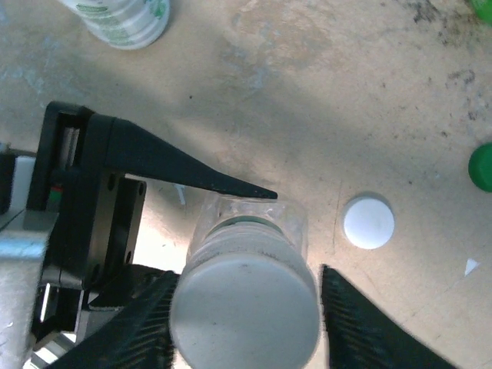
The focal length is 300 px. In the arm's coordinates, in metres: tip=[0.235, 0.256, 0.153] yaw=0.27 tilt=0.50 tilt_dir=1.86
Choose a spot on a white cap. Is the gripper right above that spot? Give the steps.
White cap: at (367, 219)
Where the gripper would land: (250, 285)
Gap right in the image ≈ 0.087 m
Gap up in the image ≈ 0.005 m
Image right, in the arm's axes = (cos(yaw), sin(yaw)) = (cos(0.27), sin(0.27)) = (0.964, 0.267)
Image up, in the arm's axes = (-sin(yaw), cos(yaw)) = (-0.267, 0.964)
Move = gap right · image right + gap up · image up = 0.087 · (0.964, 0.267) + 0.005 · (-0.267, 0.964) = (0.083, 0.028) m
New position = tip + move = (0.235, 0.256) + (0.083, 0.028) = (0.318, 0.284) m
Distance to move = √(0.083² + 0.028²) = 0.088 m
Lined up (within 0.02 m)? 0.088 ≥ 0.02, so no
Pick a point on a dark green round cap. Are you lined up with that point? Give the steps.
Dark green round cap: at (480, 161)
Where the gripper would land: (250, 285)
Gap right in the image ≈ 0.175 m
Gap up in the image ≈ 0.048 m
Image right, in the arm's axes = (cos(yaw), sin(yaw)) = (cos(0.27), sin(0.27)) = (0.964, 0.267)
Image up, in the arm's axes = (-sin(yaw), cos(yaw)) = (-0.267, 0.964)
Move = gap right · image right + gap up · image up = 0.175 · (0.964, 0.267) + 0.048 · (-0.267, 0.964) = (0.156, 0.093) m
New position = tip + move = (0.235, 0.256) + (0.156, 0.093) = (0.391, 0.349) m
Distance to move = √(0.156² + 0.093²) = 0.182 m
Lined up (within 0.02 m)? 0.182 ≥ 0.02, so no
